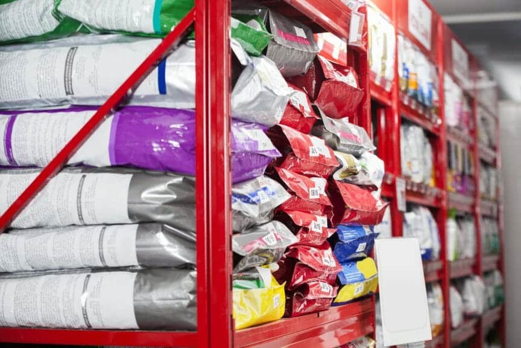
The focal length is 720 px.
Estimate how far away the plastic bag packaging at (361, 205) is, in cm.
311.9
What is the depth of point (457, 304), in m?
5.828
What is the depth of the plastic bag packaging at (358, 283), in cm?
321.5
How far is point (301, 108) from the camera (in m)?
2.803
